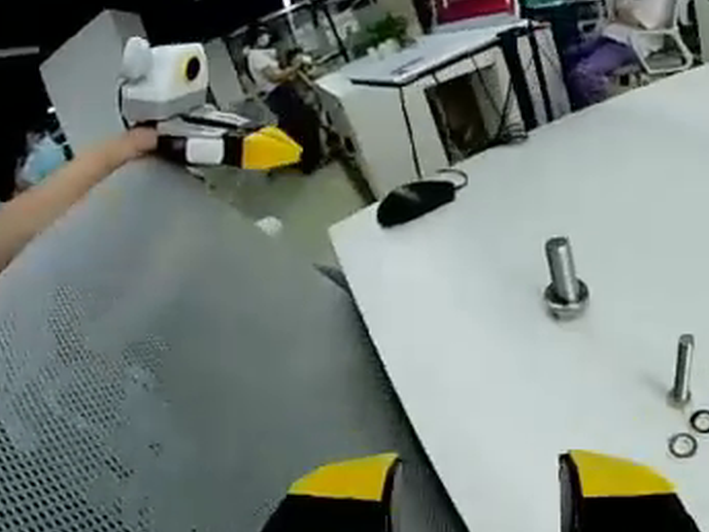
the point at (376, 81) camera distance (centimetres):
74
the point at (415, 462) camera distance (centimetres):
29
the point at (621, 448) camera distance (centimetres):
21
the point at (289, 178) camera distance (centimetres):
444
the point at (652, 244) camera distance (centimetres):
33
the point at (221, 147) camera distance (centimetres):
35
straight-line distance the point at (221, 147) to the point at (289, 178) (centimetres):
420
